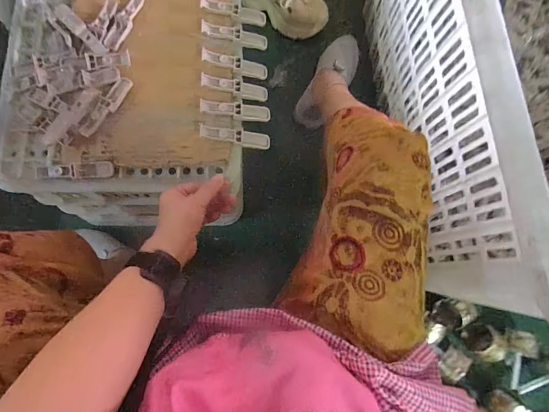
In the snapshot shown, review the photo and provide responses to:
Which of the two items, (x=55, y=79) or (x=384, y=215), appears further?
(x=55, y=79)

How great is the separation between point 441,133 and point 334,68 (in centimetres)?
28.6

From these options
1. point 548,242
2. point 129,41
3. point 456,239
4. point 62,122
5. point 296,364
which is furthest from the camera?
point 456,239

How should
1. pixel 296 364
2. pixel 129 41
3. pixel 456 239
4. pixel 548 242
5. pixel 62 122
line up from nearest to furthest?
pixel 296 364
pixel 548 242
pixel 62 122
pixel 129 41
pixel 456 239

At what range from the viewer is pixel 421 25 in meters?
0.569

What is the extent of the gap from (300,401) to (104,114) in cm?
41.0

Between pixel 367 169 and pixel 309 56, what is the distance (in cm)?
52.9

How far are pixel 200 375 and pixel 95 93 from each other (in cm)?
37.7

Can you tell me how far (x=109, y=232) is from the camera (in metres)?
0.642

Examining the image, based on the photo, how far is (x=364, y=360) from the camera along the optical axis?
33.0 cm

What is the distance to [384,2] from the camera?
712 millimetres

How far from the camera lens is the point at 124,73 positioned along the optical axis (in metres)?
0.443

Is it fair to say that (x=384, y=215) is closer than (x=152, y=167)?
Yes

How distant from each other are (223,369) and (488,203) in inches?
15.39

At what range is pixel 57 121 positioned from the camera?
411 mm

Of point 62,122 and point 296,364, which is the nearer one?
point 296,364

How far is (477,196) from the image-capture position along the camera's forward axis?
0.470m

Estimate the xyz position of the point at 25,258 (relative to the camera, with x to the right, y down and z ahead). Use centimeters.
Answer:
(-27.1, 5.8, 33.4)

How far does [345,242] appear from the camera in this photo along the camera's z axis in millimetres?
387

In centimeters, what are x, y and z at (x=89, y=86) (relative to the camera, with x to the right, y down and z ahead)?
(-25.5, -16.4, 42.9)

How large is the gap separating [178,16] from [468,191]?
1.621ft

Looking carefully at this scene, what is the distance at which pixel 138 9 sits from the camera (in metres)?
0.469

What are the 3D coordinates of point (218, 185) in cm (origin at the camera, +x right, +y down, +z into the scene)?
(-7.5, -2.7, 42.5)
